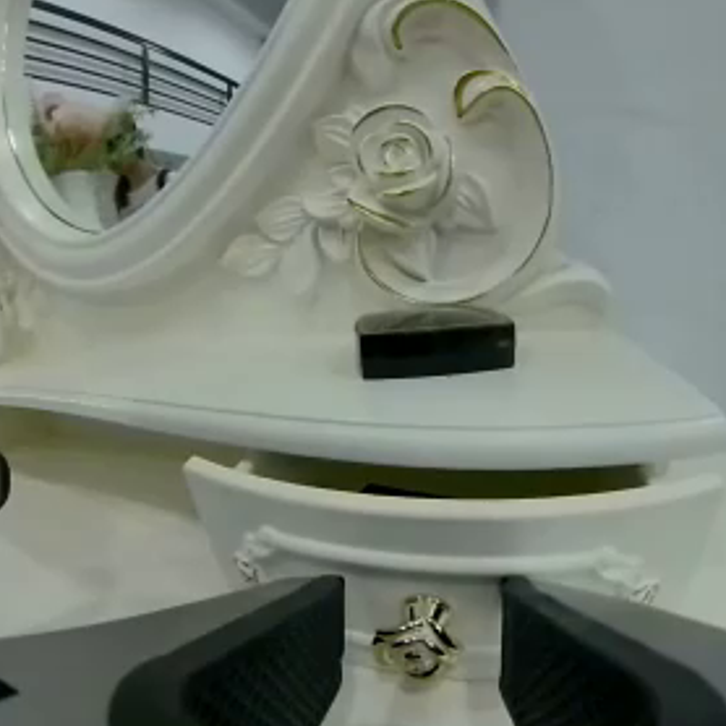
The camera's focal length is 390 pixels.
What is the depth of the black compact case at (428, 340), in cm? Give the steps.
True size ≈ 6.2 cm
Endpoints: (360, 347), (516, 333)
Apparent size = √((516 − 360)² + (347 − 333)²) = 157 px
Distance = focal length × true size / apparent size = 390 × 6.2 / 157 = 15.4 cm
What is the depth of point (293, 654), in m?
0.077
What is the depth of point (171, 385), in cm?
17.1
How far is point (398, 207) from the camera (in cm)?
20.0
